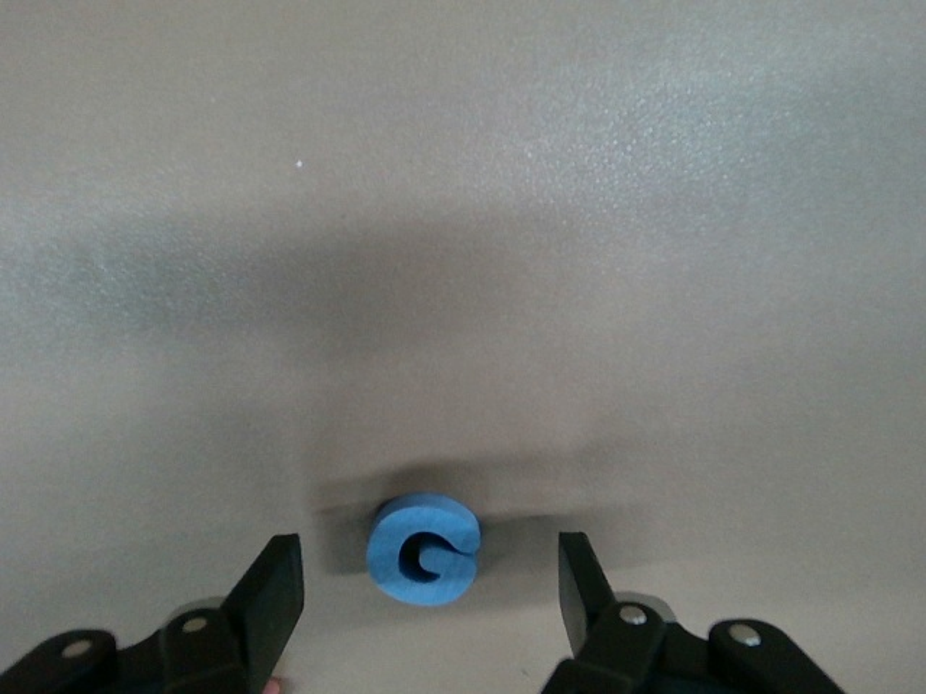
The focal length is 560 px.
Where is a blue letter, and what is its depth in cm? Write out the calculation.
Position in the image: (423, 550)
Edges: (414, 605), (431, 493)
Span in the image = √((431 − 414)² + (605 − 493)²) = 113 px
True span ≈ 3.1 cm
Depth = focal length × true span / span in the image = 560 × 3.1 / 113 = 15.4 cm
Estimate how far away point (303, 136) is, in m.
0.134
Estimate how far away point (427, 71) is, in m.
0.131
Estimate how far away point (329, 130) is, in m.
0.134
